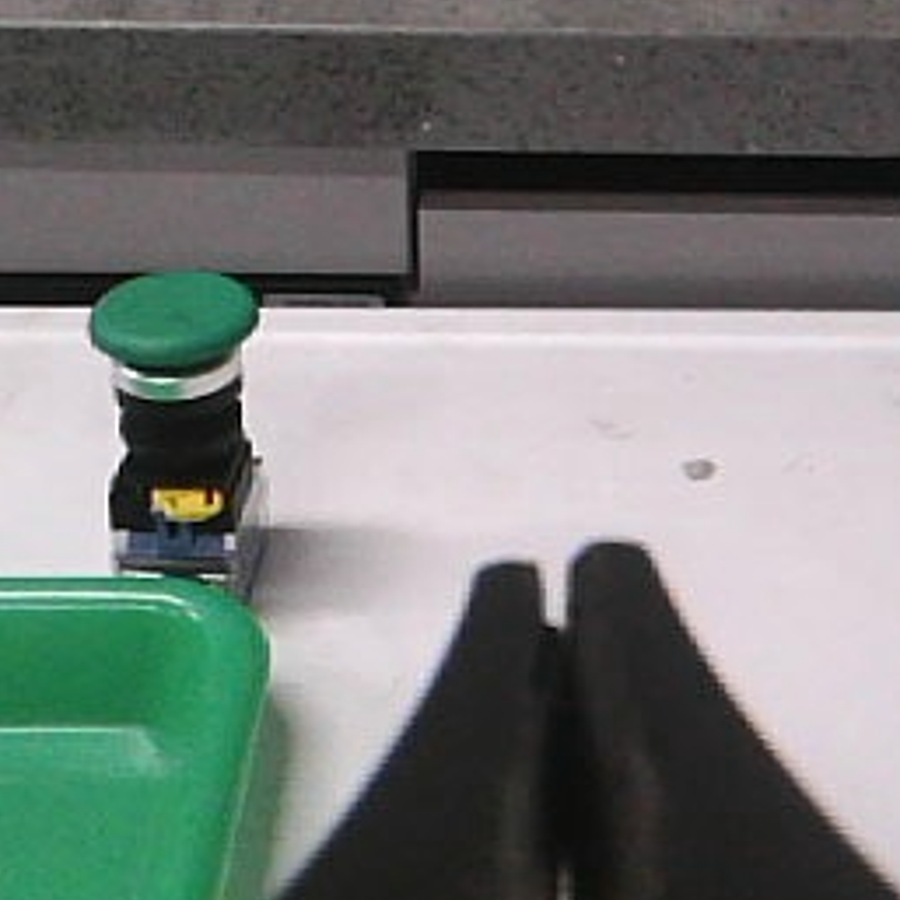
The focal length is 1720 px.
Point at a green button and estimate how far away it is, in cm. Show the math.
Position in the image: (180, 320)
Opposite edges: (92, 322), (253, 322)
Size in the image = 253 - 92 = 161 px
True size ≈ 3.6 cm
Distance = focal length × true size / size in the image = 1720 × 3.6 / 161 = 38.5 cm
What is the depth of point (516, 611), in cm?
10.3
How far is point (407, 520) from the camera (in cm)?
45.6
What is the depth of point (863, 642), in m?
0.413
